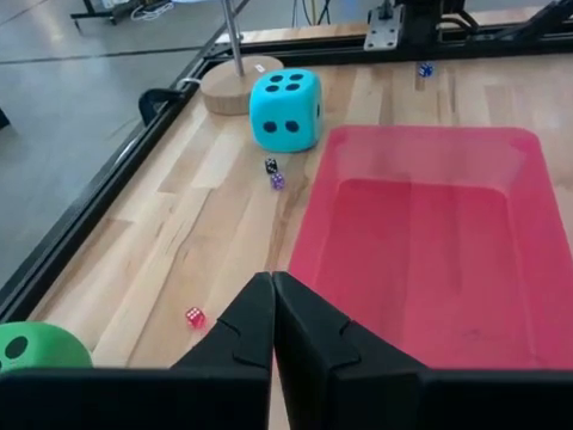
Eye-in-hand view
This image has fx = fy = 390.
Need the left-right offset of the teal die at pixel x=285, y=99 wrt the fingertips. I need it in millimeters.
Right by 46mm
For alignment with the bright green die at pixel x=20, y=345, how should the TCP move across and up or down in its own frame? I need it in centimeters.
Left by 16.8cm, down by 12.7cm
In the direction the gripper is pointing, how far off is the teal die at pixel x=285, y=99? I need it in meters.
Approx. 0.382m
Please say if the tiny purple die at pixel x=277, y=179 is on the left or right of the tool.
Right
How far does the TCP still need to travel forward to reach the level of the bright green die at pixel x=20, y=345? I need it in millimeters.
Approx. 133mm
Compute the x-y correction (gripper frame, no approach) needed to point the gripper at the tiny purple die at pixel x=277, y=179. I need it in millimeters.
Right by 37mm, down by 59mm
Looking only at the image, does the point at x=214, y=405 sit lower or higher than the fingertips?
Lower
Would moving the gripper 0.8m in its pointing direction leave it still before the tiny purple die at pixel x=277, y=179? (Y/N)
N
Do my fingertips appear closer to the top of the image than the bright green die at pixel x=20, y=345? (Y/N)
Y
